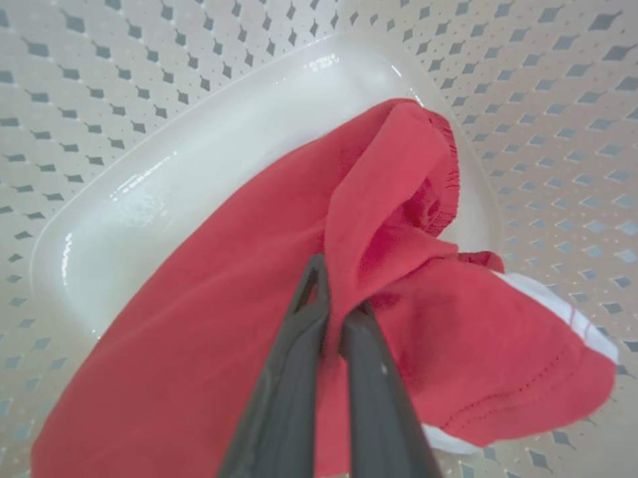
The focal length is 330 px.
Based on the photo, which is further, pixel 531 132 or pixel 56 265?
pixel 56 265

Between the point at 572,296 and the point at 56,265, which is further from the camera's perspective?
the point at 56,265

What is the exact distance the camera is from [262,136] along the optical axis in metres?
0.193

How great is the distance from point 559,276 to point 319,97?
16.3cm

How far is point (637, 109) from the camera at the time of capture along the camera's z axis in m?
0.116

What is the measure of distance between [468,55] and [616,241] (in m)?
0.111

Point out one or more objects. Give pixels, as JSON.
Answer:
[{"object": "soft bright red garment", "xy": [220, 332]}]

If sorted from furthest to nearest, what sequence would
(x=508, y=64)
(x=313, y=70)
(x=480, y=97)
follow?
(x=313, y=70)
(x=480, y=97)
(x=508, y=64)

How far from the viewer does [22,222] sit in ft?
0.539

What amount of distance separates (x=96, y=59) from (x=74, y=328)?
0.138 meters

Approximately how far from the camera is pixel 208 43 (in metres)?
0.163

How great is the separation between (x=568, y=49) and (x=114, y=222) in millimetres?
231

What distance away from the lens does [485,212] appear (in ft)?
0.649

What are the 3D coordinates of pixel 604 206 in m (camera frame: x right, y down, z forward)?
(0.129, -0.015, 0.140)

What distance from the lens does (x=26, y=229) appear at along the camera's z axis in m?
0.167

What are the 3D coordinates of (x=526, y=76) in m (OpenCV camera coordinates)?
(0.094, -0.074, 0.144)

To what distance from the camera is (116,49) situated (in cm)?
13.7

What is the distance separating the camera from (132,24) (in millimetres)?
132
